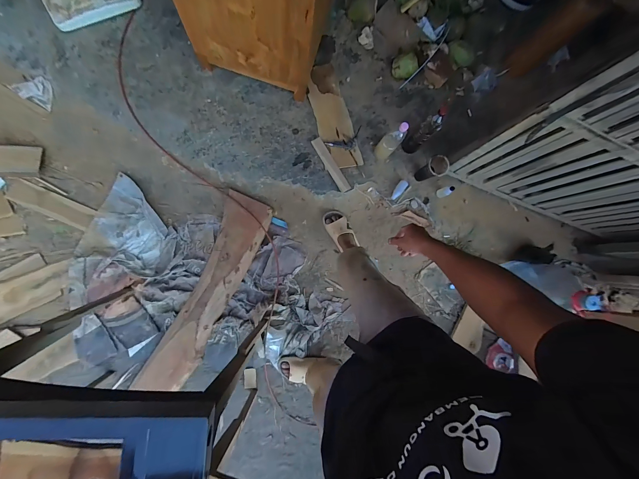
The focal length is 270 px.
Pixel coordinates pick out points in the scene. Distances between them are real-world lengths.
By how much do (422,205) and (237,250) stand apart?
92.0cm

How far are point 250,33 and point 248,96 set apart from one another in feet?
0.955

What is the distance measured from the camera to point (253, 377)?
1262mm

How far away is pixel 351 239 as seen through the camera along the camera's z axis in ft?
4.242

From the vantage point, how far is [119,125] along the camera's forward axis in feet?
3.842

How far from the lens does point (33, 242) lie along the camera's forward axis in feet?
3.819

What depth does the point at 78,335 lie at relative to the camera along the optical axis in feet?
3.756

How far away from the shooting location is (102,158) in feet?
3.955

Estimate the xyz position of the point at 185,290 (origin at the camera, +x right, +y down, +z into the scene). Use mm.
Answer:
(-614, 232, 1225)

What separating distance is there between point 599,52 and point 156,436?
6.984 feet

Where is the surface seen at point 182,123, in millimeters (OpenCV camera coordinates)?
(-614, -520, 1199)

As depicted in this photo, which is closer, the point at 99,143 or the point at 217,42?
the point at 217,42

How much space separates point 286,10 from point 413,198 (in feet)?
2.983

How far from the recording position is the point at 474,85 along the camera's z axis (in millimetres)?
1349

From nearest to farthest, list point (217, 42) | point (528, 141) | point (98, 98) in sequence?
1. point (528, 141)
2. point (217, 42)
3. point (98, 98)

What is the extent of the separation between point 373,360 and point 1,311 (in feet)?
5.255

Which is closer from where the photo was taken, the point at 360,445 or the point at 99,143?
the point at 360,445

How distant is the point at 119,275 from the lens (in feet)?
3.928

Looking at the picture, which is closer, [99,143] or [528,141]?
[528,141]

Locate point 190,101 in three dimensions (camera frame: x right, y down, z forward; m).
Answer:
(-0.577, -0.620, 1.200)

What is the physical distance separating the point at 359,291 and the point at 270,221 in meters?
0.702

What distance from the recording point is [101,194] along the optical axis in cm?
122.5

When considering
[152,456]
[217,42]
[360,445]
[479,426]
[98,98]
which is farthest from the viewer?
[98,98]
